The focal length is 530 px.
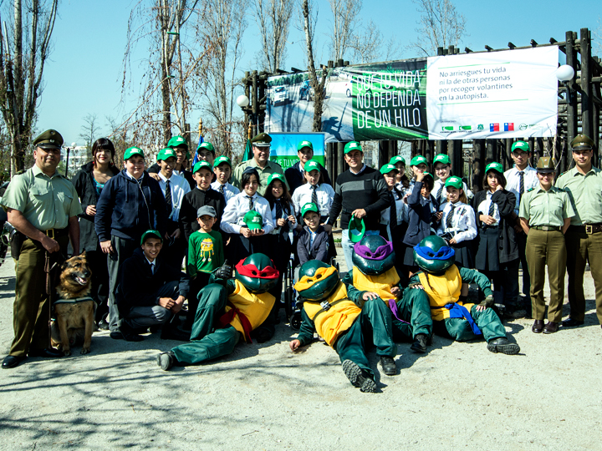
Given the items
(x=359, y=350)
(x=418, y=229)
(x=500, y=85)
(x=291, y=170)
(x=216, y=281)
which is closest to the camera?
(x=359, y=350)

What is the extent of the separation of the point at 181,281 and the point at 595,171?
4.42 m

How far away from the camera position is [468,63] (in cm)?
1120

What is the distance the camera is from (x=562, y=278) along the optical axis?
17.4 ft

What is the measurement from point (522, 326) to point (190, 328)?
11.4 ft

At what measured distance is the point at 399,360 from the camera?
4521 mm

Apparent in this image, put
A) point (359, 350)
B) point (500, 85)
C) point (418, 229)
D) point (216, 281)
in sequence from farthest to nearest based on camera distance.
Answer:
1. point (500, 85)
2. point (418, 229)
3. point (216, 281)
4. point (359, 350)

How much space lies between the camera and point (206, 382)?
401 cm

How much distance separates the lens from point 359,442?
3.05 metres

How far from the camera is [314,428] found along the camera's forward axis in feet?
10.6

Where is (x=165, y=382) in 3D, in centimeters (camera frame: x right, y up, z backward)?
(-102, -119, -400)

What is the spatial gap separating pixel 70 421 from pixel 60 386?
672 mm

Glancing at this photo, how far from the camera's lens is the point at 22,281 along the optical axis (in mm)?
4480

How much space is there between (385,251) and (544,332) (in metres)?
1.86

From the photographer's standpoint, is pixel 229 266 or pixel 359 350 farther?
pixel 229 266

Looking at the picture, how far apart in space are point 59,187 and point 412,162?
387 centimetres

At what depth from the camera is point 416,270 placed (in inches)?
243

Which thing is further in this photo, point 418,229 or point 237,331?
point 418,229

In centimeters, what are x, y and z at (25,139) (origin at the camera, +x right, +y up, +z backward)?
(-622, 195, -1196)

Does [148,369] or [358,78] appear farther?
[358,78]

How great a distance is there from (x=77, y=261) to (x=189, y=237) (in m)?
1.17

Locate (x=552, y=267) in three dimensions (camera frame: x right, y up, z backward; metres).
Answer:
(2.57, -0.43, -5.34)

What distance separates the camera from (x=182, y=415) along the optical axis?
3415 millimetres
